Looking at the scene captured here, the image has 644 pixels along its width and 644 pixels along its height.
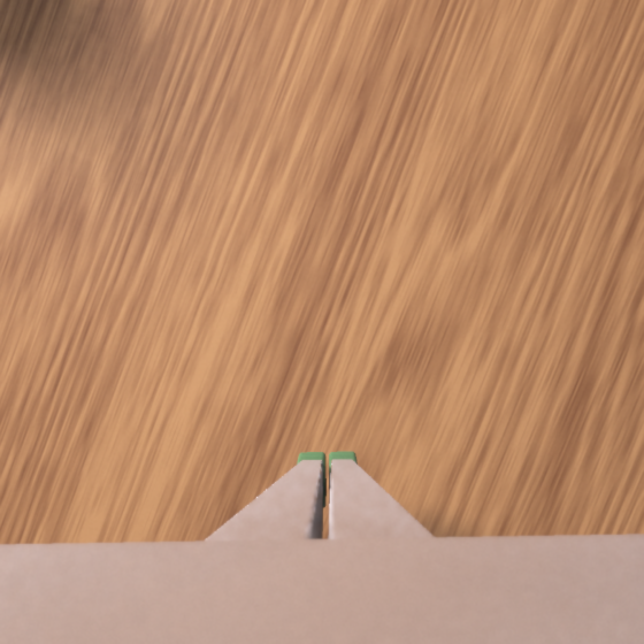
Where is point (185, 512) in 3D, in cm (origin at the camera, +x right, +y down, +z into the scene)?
(-4.9, 6.8, 19.1)

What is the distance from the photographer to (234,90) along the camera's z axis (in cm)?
18.5

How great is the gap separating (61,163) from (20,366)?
0.242 feet

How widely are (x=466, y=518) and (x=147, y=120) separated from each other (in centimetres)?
17.8

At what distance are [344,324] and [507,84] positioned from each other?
0.098 meters

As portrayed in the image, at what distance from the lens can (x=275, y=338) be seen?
0.187 m

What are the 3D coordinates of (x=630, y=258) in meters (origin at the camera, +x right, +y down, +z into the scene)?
(0.104, -0.022, 0.180)

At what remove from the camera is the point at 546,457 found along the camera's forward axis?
0.603 feet

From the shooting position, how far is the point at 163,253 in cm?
18.8

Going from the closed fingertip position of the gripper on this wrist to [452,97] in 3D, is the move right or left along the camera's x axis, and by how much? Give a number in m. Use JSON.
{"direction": "right", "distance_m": 0.043}

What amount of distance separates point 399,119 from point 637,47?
8.2 cm

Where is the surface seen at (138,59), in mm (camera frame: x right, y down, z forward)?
(-64, -92, 186)

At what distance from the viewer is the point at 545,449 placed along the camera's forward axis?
18.4 centimetres

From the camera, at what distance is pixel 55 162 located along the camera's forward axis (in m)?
0.189

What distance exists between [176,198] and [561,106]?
5.32 inches

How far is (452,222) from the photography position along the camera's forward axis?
18.3 cm

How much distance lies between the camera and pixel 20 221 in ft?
0.624

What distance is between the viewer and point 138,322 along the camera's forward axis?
0.621 feet

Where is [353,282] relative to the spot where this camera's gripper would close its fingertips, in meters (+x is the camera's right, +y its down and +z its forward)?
(0.009, -0.059, 0.022)

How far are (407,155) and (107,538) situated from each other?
17.3cm

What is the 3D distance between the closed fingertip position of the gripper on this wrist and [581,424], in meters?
0.090
